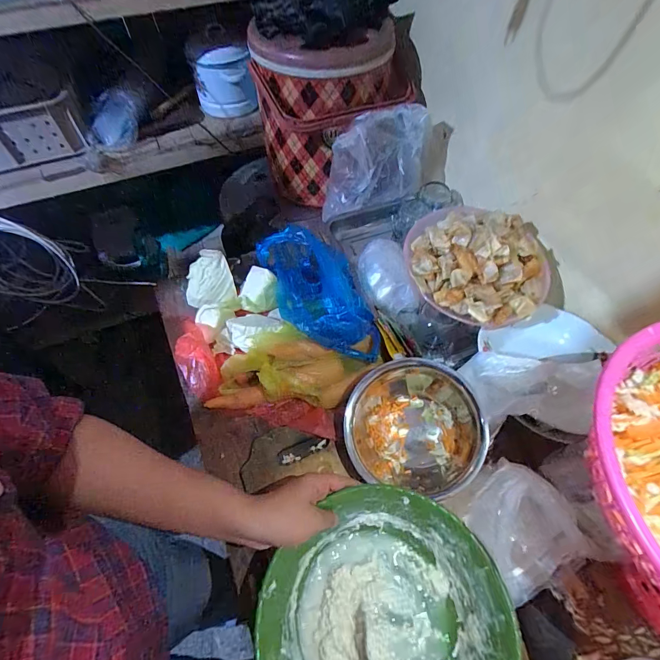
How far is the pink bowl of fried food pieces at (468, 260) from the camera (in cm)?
54.8
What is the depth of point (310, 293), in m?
0.57
